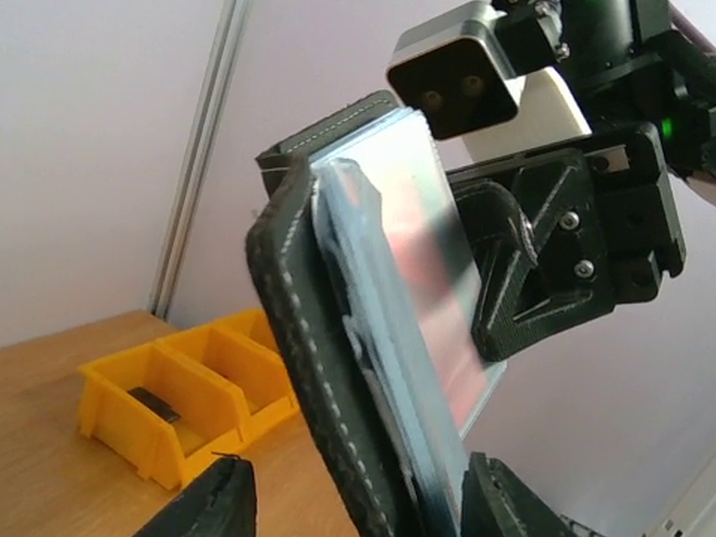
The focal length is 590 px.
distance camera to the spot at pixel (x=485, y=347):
19.2 cm
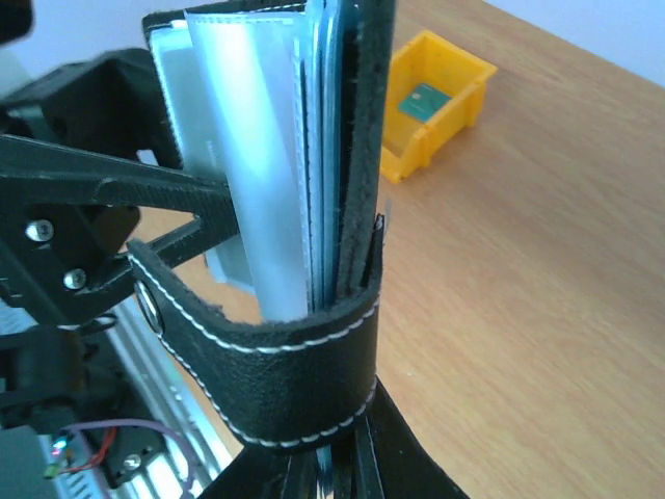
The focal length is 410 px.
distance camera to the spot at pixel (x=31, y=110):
14.3 cm
